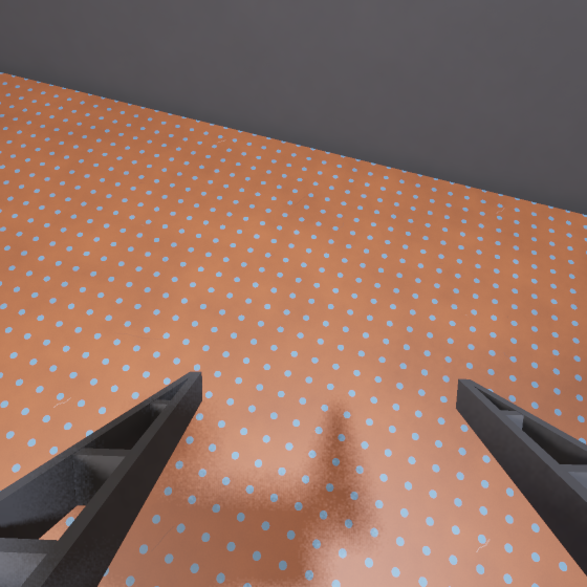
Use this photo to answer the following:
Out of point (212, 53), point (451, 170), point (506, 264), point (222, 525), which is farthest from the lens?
point (451, 170)

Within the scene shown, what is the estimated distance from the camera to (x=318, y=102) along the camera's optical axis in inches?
17.16

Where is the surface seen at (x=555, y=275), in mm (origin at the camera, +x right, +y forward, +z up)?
(250, 394, 18)

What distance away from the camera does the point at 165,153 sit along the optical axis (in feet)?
1.49

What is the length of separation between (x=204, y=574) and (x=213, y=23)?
46.3 centimetres

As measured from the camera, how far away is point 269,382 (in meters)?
0.33

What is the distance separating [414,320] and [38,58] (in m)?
0.54

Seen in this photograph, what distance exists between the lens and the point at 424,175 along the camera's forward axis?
17.95 inches

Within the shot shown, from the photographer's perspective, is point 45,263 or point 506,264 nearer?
point 45,263

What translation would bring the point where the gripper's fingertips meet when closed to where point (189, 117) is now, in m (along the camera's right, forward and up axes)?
(-0.141, 0.348, 0.252)

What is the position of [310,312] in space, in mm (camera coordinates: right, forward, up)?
(15, 360, -17)

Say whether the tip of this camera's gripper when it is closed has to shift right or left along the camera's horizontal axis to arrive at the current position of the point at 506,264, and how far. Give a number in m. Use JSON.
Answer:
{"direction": "right", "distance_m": 0.193}

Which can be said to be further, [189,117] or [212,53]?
[189,117]

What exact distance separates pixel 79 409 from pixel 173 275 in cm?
13.3

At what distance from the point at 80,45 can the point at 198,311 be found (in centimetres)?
35.4

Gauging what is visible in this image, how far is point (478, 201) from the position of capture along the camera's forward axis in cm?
43.9

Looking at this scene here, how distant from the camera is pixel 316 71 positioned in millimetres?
409

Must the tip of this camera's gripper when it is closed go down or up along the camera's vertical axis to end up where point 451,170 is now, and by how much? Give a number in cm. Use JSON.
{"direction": "up", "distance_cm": 17.3}

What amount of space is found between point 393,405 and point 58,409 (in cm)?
25.5

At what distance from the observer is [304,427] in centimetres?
30.9

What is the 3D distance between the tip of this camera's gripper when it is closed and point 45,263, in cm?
32.8

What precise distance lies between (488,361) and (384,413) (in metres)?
0.10

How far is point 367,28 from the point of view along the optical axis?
14.30 inches

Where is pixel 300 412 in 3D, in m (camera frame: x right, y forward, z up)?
(0.005, 0.315, -0.091)

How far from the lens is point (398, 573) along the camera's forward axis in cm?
26.4

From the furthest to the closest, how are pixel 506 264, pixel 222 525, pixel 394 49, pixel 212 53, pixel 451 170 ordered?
pixel 451 170 → pixel 212 53 → pixel 506 264 → pixel 394 49 → pixel 222 525
